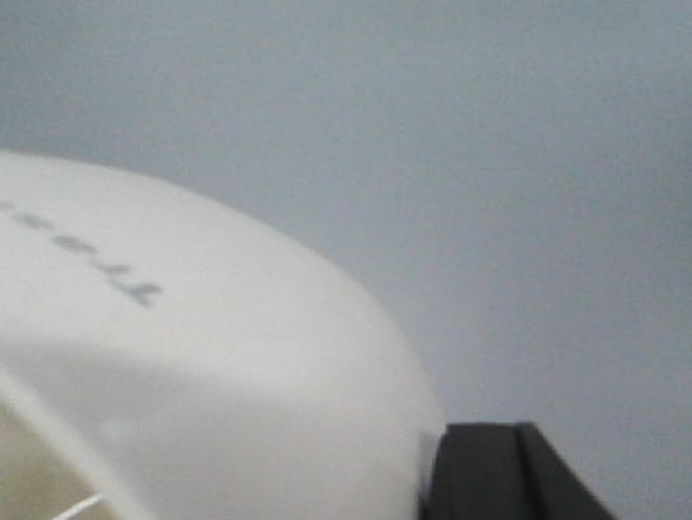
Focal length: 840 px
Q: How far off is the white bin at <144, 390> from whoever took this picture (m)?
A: 0.079 meters
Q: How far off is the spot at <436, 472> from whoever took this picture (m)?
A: 0.104 meters
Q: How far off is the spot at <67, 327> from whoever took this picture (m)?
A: 0.081 meters
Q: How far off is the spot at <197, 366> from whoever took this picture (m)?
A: 0.086 meters
